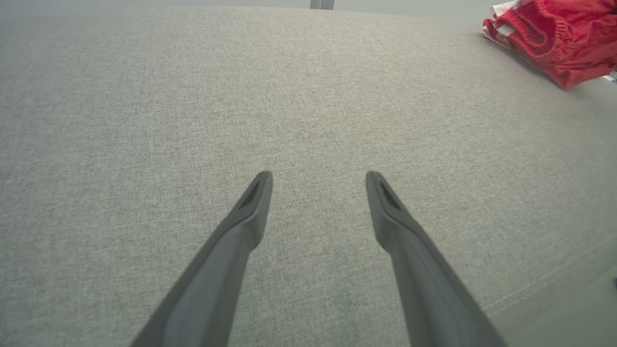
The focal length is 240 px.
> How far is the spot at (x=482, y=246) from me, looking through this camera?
160 millimeters, roughly.
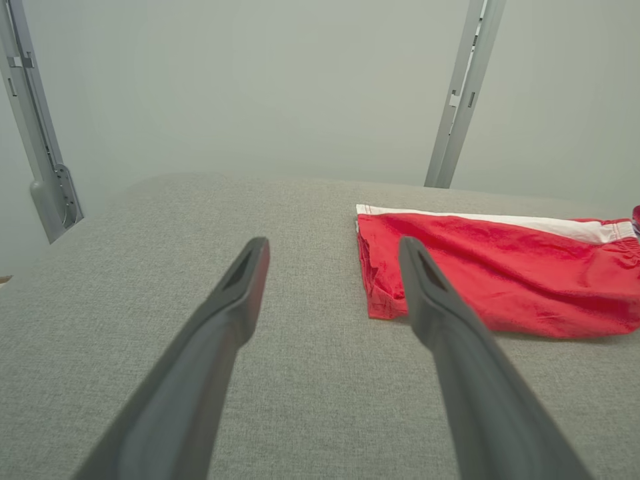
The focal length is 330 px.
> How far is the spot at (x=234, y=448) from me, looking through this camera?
203 millimeters, roughly.
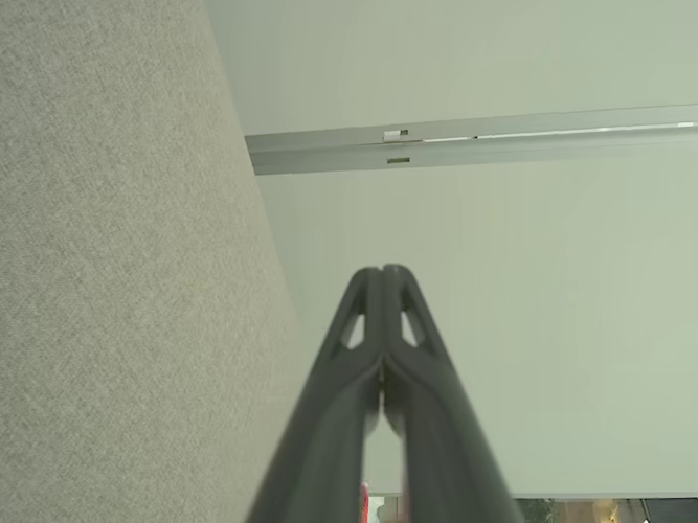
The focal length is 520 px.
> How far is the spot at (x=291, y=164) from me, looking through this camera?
802 millimeters, roughly.
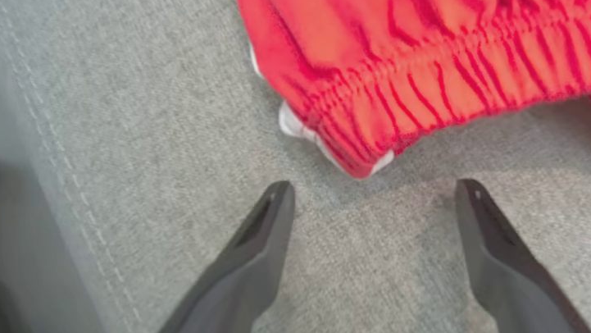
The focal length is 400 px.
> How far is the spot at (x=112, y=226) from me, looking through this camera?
130 millimeters, roughly.
